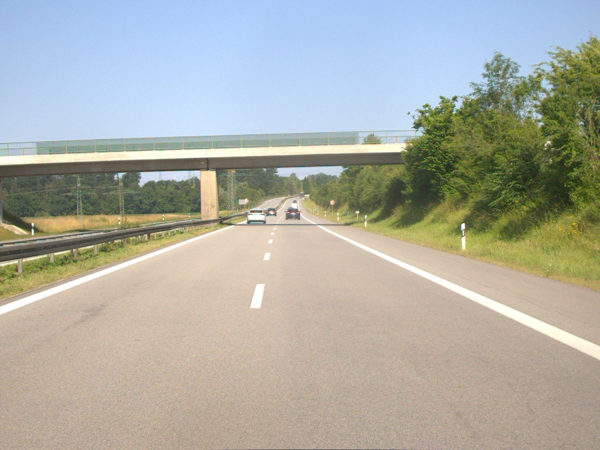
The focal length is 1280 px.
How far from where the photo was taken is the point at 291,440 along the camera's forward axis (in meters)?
8.33

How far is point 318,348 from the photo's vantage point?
13671 millimetres

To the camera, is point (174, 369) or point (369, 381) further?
point (174, 369)

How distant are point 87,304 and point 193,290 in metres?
3.49

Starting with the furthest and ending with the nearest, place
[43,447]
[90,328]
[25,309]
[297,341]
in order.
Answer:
[25,309] → [90,328] → [297,341] → [43,447]

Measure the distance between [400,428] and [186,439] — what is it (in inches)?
57.1

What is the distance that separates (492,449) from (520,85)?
6362 cm

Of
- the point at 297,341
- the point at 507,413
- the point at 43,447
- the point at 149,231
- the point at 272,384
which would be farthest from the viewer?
the point at 149,231

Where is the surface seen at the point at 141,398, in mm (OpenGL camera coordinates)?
(-1235, -1344, -10049)

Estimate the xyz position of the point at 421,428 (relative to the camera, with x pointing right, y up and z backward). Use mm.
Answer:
(835, -1393, -8833)

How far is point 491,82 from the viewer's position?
6936 cm

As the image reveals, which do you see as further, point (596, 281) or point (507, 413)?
point (596, 281)

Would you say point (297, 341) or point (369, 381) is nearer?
point (369, 381)

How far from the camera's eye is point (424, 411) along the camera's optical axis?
957 cm

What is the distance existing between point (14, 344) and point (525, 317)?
7011 mm

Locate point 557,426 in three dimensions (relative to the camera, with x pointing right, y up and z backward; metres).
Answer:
(1.77, -1.38, -8.83)

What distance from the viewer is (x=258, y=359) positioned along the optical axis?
41.7ft

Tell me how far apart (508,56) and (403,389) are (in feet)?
197

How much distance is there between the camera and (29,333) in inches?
597

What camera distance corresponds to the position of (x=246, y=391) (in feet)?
34.7

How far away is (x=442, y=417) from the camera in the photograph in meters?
9.25

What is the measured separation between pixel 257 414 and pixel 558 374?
3.55 m

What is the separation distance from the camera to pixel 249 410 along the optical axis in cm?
944
